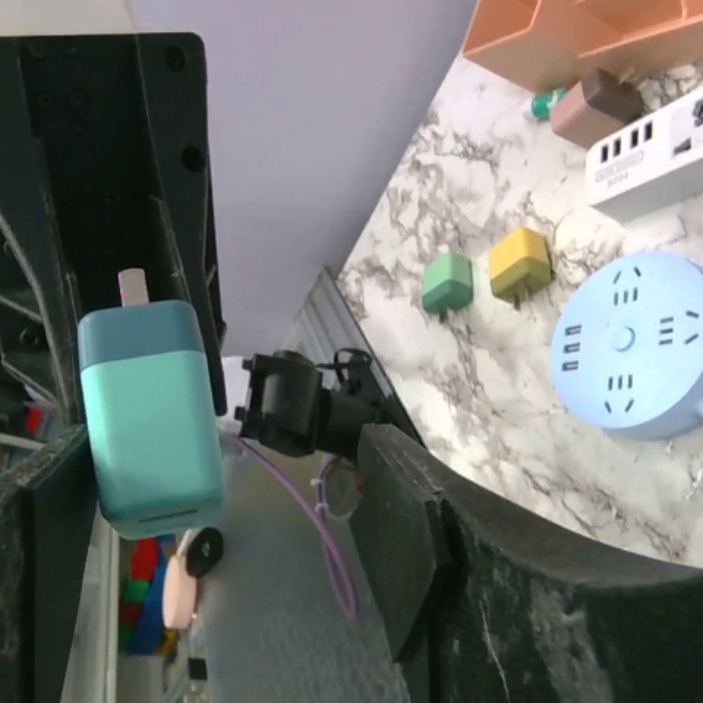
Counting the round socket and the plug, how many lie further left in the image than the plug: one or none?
none

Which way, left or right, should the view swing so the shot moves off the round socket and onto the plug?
left

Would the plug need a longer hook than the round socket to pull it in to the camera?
no

